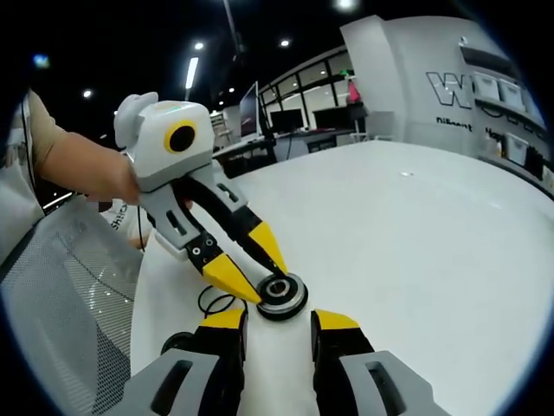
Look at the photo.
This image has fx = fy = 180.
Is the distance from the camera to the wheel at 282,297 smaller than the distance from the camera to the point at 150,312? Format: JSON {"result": true}
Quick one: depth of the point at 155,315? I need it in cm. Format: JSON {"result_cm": 15}
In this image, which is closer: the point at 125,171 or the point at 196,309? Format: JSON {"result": "point at 125,171"}
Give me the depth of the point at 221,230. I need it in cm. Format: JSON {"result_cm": 29}
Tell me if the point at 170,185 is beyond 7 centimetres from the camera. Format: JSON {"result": true}
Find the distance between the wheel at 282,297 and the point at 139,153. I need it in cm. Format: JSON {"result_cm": 15}
